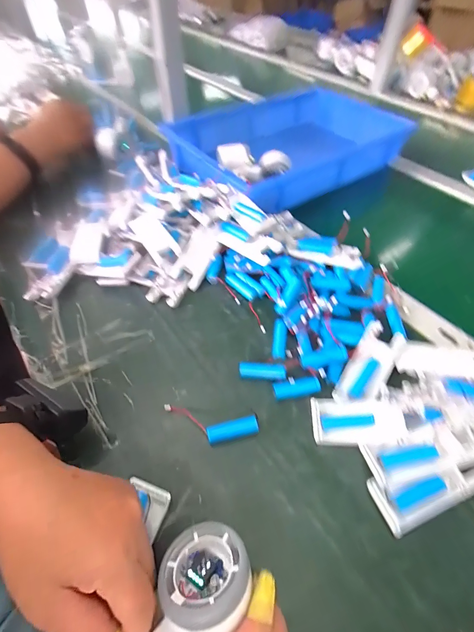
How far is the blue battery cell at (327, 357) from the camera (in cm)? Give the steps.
Edges: (300, 364), (347, 351)
Actual size ≈ 5.5 cm
Size in the image = √((347 − 300)² + (364 − 351)²) = 49 px
Focal length ≈ 300 px
Distance = focal length × actual size / size in the image = 300 × 5.5 / 49 = 33.7 cm
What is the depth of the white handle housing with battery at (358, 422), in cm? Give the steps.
Edges: (311, 421), (405, 425)
Actual size ≈ 9.4 cm
Size in the image = √((405 − 311)² + (425 − 421)²) = 94 px
Distance = focal length × actual size / size in the image = 300 × 9.4 / 94 = 30.0 cm
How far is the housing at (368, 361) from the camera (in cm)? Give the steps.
Edges: (378, 322), (338, 401)
Actual size ≈ 9.8 cm
Size in the image = √((378 − 338)² + (401 − 322)²) = 89 px
Distance = focal length × actual size / size in the image = 300 × 9.8 / 89 = 33.0 cm
